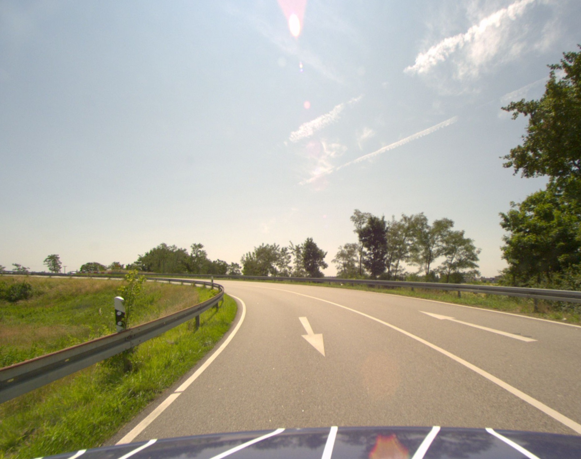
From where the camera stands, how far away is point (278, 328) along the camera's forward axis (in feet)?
29.6

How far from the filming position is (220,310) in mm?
12771

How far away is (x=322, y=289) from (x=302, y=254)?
48.6 ft

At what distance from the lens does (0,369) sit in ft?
42.9

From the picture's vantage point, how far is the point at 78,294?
1719 inches

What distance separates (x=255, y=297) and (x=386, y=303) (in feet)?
30.9

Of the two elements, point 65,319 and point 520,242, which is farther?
point 65,319

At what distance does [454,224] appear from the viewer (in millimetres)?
19994

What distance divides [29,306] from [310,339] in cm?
4286

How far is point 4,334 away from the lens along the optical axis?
75.5 ft

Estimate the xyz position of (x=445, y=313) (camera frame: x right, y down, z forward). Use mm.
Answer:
(5577, 2944, 9835)

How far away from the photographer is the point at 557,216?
2050 centimetres

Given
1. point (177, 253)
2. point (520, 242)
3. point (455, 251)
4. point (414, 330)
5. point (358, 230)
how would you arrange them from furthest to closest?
point (177, 253)
point (358, 230)
point (520, 242)
point (455, 251)
point (414, 330)

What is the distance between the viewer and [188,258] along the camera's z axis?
2524 inches

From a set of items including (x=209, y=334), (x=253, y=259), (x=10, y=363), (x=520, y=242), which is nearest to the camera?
(x=209, y=334)

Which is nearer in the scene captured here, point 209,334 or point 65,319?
point 209,334

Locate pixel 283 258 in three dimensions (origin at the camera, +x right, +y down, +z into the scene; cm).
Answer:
(-75, 465, 4882)

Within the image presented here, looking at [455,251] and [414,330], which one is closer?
[414,330]

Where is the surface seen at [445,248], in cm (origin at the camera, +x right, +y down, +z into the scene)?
(1028, 121, 1869)

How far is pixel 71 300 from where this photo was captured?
1648 inches

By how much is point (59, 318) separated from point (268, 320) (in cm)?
2950

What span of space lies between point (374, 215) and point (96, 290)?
123 ft

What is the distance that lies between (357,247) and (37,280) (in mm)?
48607
